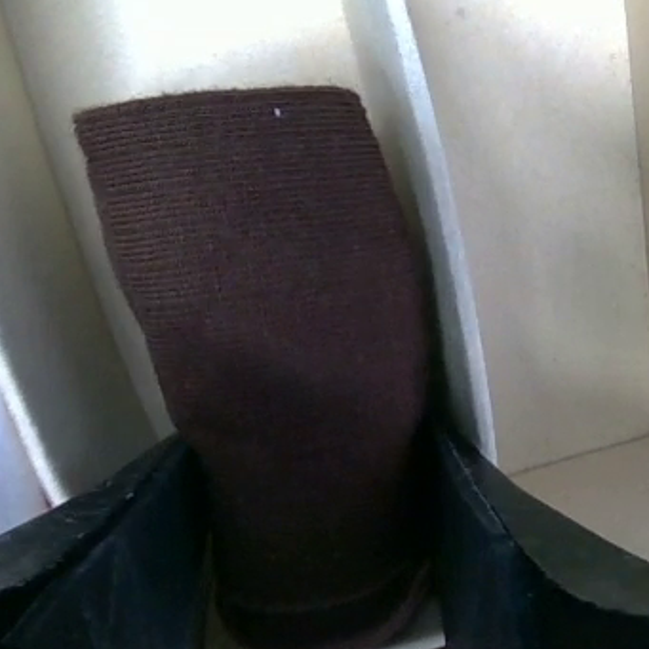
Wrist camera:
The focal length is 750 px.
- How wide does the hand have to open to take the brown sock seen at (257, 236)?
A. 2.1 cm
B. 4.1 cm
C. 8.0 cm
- B
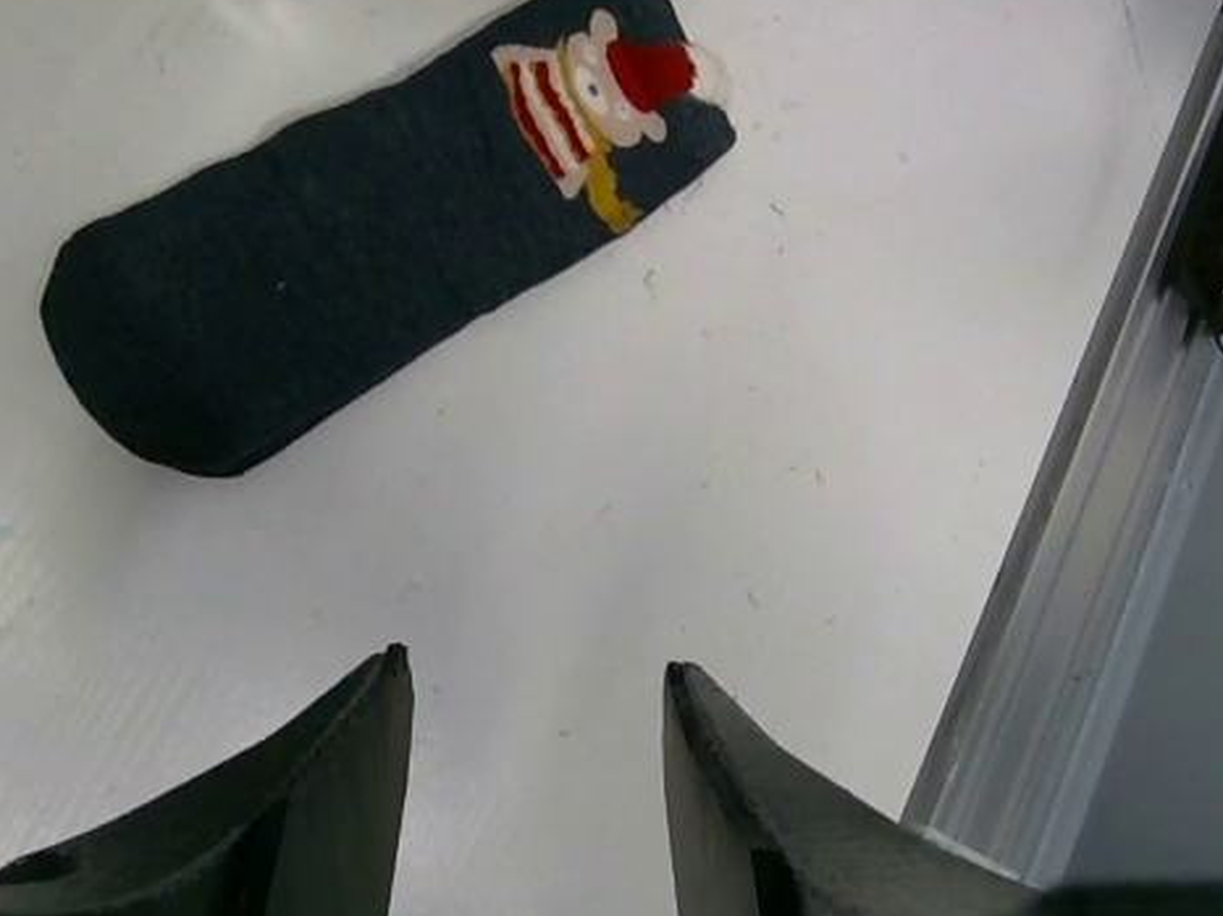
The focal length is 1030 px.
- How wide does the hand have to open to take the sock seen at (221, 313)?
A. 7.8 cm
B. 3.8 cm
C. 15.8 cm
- A
